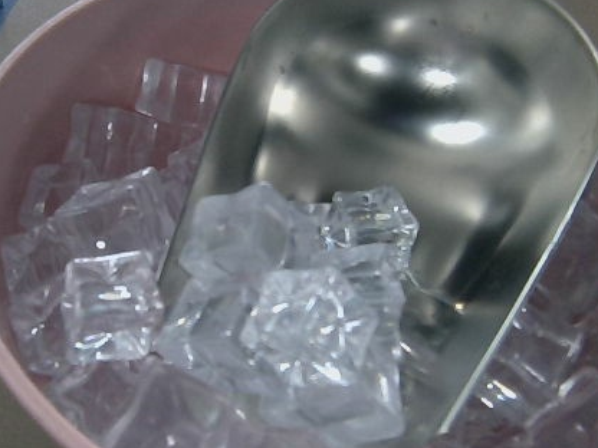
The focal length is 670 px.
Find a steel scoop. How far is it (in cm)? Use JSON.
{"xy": [423, 75], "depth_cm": 19.9}
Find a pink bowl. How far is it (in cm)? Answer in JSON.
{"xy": [193, 12], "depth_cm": 24.4}
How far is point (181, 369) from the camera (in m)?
0.154
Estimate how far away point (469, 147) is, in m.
0.194
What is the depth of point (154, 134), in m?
0.224
